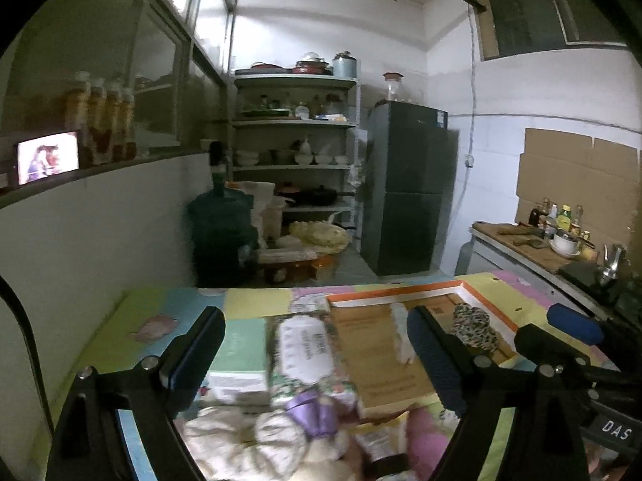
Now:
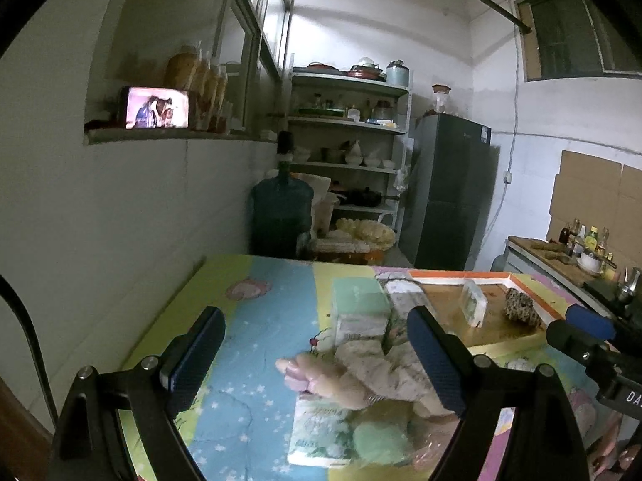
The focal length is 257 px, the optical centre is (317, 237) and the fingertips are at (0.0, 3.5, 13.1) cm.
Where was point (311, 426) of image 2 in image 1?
out of view
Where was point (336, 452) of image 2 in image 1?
out of view
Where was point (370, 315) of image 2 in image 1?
[243, 373]
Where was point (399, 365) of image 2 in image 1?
[253, 442]
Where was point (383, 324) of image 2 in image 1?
[261, 381]
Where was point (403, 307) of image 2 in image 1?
[291, 357]
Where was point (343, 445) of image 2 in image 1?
out of view
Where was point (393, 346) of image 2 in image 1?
[264, 412]
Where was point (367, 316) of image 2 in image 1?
[240, 374]
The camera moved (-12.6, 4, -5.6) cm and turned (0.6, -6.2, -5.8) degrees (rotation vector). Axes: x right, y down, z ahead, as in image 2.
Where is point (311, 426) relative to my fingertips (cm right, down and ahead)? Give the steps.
In image 1: out of view, so can't triangulate
Depth by eye: about 17.9 cm
Right of the camera: about -0.5 cm
Down from the camera: about 16.5 cm
Offset = (right, down, depth) - fingertips = (-0.5, 16.5, 17.9) - (0.0, 3.5, 13.1) = (-0.5, 13.0, 4.8) cm
Would the fingertips close on that exact spot? no
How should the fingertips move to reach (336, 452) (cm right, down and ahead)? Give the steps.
In image 1: out of view, so can't triangulate
Depth by eye: about 15.5 cm
Right of the camera: about 1.6 cm
Down from the camera: about 17.7 cm
Offset = (right, down, depth) - fingertips = (1.6, 17.7, 15.5) - (0.0, 3.5, 13.1) = (1.6, 14.2, 2.4) cm
Would the fingertips close on that exact spot? no
